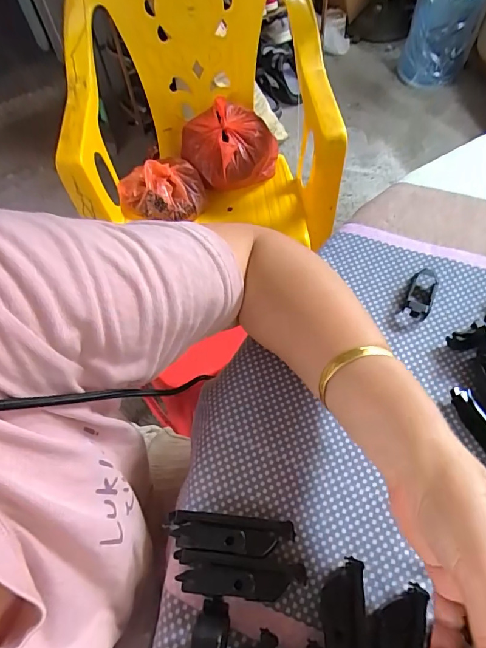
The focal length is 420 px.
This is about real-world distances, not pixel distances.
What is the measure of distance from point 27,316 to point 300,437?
194 mm

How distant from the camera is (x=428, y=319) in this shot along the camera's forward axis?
34.3cm

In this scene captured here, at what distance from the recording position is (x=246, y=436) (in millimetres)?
303

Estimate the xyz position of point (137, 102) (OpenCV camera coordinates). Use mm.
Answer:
(-459, -967, 1907)

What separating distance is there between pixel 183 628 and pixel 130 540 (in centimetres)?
6.4

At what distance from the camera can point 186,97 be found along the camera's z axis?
3.741 feet

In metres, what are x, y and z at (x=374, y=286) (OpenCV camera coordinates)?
(0.118, -0.032, 0.370)

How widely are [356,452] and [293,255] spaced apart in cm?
14.7

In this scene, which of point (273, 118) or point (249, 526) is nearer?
point (249, 526)

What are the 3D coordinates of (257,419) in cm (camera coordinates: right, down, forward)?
(1.1, 7.3, 31.0)

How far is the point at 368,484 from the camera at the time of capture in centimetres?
27.8

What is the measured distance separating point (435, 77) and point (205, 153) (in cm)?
159.3

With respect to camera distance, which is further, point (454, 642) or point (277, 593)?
point (277, 593)

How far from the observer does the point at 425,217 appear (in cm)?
40.3

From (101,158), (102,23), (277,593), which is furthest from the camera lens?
(102,23)

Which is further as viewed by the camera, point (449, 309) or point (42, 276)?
point (449, 309)

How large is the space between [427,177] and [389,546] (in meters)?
0.380

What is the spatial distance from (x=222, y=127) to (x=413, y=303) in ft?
2.738

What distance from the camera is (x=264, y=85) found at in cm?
208.7

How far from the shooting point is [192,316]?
0.907ft

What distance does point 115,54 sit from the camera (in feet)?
6.037

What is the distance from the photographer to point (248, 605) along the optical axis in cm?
24.6

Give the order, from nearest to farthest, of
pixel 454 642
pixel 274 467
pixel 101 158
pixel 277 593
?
pixel 454 642
pixel 277 593
pixel 274 467
pixel 101 158
